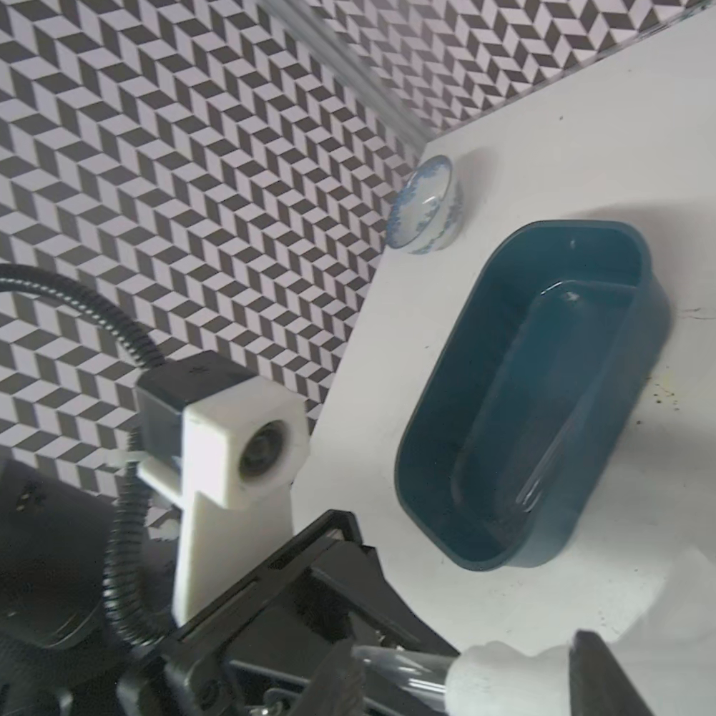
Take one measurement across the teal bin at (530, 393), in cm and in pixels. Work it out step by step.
Actual size: about 15.9 cm
Edge pixels: (443, 346), (620, 433)
Apparent size = sqrt((620 - 443)^2 + (433 - 346)^2) = 197 px
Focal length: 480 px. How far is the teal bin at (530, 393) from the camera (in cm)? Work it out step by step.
Distance = focal length * actual size / apparent size = 480 * 15.9 / 197 = 38.7 cm
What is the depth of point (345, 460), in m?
0.578
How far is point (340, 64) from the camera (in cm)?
69.5
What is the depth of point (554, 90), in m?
0.550
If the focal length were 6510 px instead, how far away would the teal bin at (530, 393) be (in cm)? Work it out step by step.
Distance = focal length * actual size / apparent size = 6510 * 15.9 / 197 = 525.4 cm
